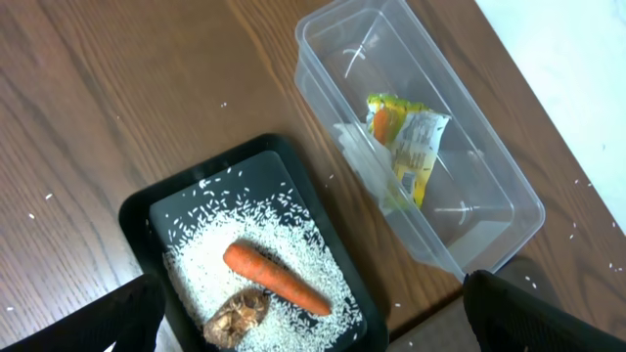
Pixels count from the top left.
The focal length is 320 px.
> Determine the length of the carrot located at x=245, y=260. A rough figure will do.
13 cm.
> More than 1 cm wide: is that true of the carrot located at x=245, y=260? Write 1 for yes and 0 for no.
1
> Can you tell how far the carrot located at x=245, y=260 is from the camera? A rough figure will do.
33 cm.
